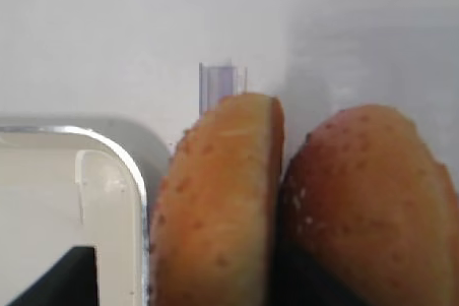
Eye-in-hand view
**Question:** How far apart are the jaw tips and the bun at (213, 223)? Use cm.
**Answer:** 2.8 cm away.

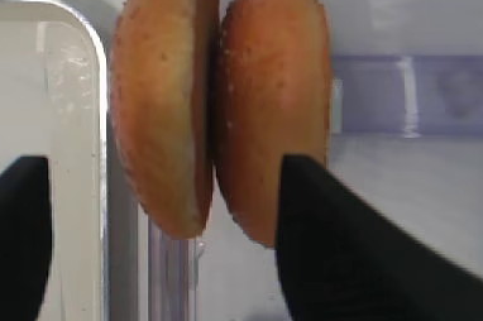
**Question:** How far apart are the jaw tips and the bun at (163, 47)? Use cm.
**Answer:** 5.4 cm away.

